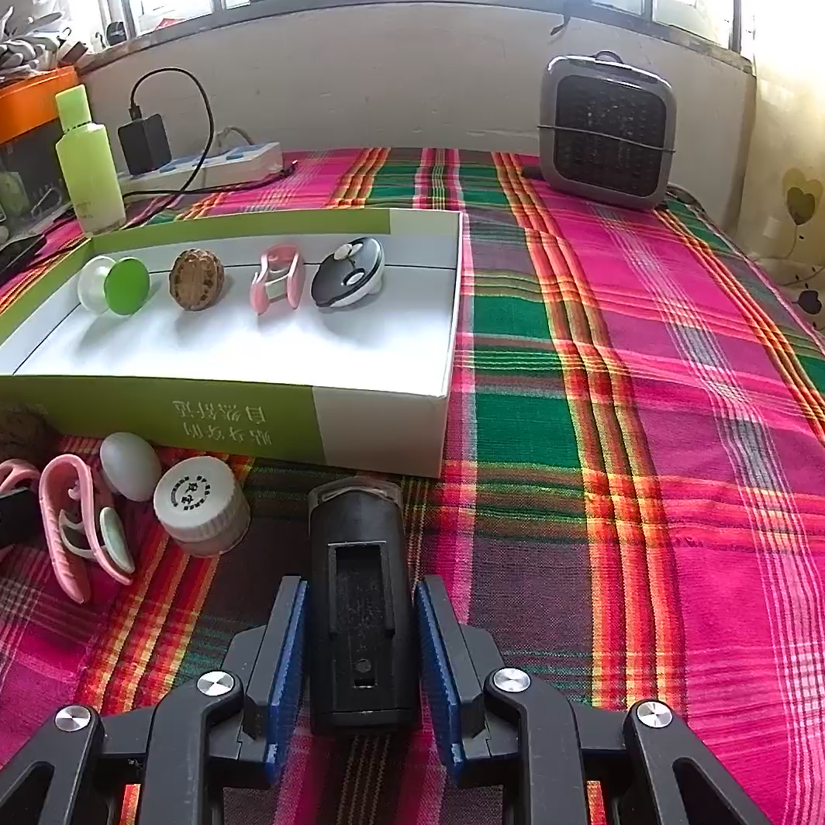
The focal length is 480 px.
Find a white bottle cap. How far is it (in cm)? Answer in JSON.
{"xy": [198, 499], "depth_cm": 13.5}
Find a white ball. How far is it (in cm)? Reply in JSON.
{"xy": [129, 460], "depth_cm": 14.4}
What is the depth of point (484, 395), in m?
0.178
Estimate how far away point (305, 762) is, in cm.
10.3
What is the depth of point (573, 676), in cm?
11.0
